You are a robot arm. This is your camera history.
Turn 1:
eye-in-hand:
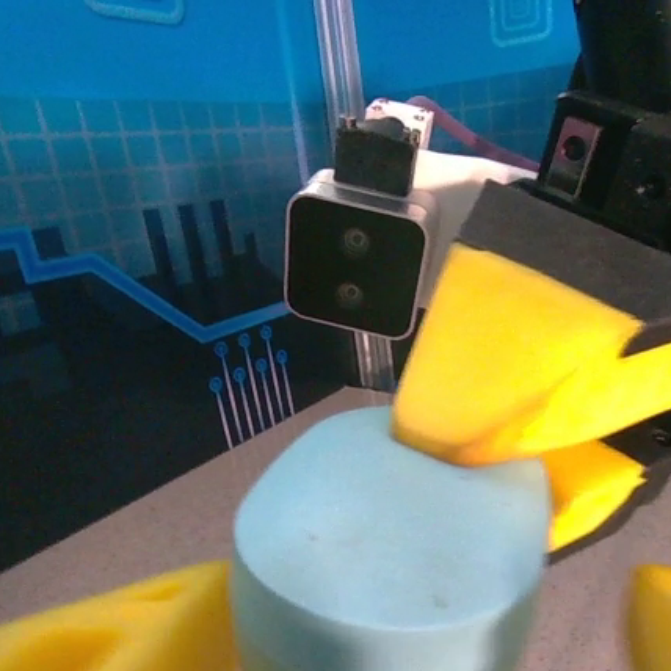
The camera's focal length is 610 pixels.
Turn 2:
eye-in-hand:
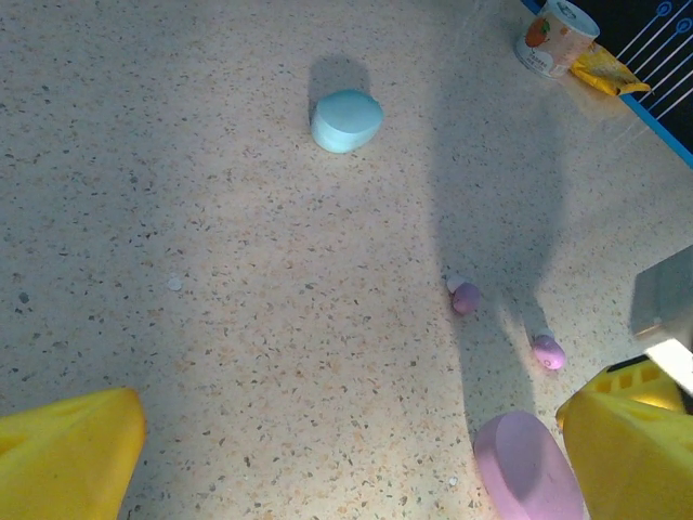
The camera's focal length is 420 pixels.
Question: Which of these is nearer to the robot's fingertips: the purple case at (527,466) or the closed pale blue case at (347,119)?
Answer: The purple case.

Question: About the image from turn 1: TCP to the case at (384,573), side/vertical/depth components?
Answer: Left 0.6 centimeters; up 1.2 centimeters; back 0.7 centimeters.

